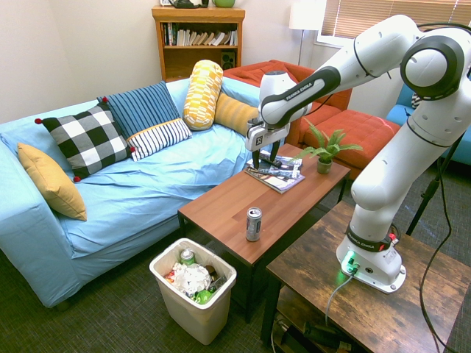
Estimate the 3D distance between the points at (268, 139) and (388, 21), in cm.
50.1
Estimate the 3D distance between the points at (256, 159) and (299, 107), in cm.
31.8
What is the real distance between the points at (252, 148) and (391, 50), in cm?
49.3
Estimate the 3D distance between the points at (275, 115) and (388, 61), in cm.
30.1
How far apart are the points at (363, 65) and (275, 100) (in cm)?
23.7
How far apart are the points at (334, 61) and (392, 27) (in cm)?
13.6
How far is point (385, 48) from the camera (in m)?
0.639
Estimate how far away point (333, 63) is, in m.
0.716
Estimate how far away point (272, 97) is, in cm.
83.2
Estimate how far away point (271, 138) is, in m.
1.046
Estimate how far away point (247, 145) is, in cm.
100.3
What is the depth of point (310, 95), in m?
0.758
